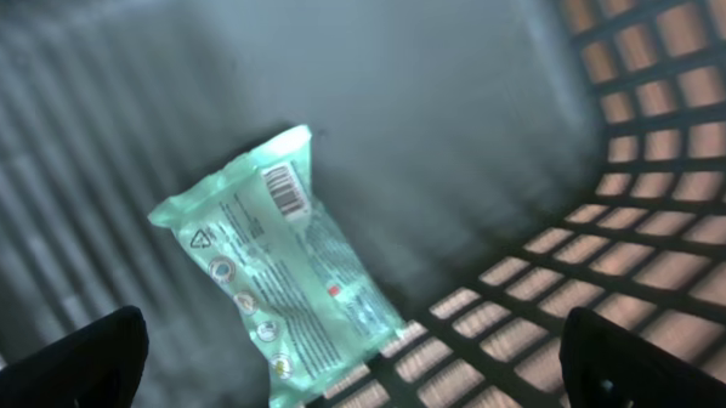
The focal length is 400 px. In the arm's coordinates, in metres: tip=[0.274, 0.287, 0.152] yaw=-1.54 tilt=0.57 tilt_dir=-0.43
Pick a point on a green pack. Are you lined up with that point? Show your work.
Green pack: pixel (255, 230)
Spot straight below the gripper: (287, 267)
Gap right in the image ≈ -0.015 m
Gap up in the image ≈ 0.018 m
Image right, in the arm's axes = (cos(yaw), sin(yaw)) = (cos(-1.54), sin(-1.54)) = (0.031, -1.000)
Image up, in the arm's axes = (-sin(yaw), cos(yaw)) = (1.000, 0.031)
Move = gap right · image right + gap up · image up = -0.015 · (0.031, -1.000) + 0.018 · (1.000, 0.031) = (0.018, 0.016) m
New position = tip + move = (0.274, 0.287) + (0.018, 0.016) = (0.292, 0.303) m
Distance to move = √(0.018² + 0.016²) = 0.024 m
Lined up (within 0.02 m)? 0.024 ≥ 0.02, so no
